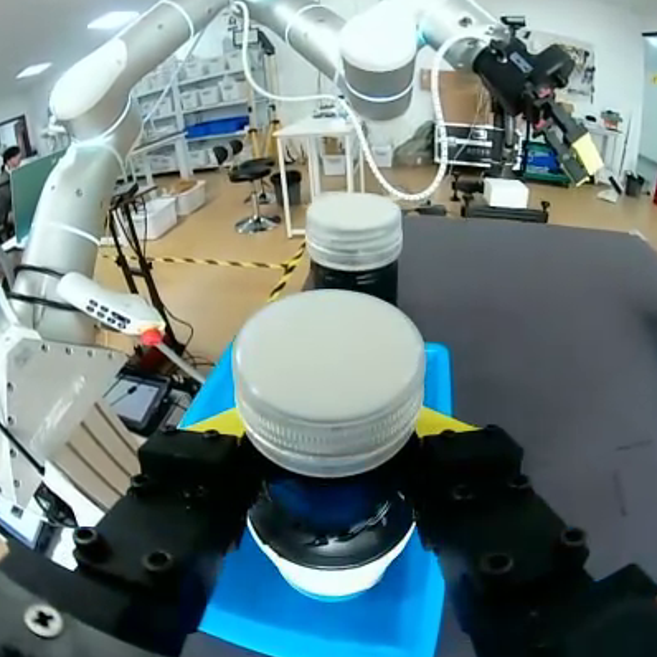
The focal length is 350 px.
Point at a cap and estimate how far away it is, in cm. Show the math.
Position in the image: (326, 362)
Endpoints: (236, 383), (423, 383)
Span in pixels = 423 - 236 = 187 px
Actual span ≈ 3.9 cm
Distance = focal length · actual span / span in pixels = 350 · 3.9 / 187 = 7.3 cm
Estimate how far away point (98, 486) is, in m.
0.349
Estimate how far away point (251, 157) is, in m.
3.373
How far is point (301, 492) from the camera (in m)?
0.073
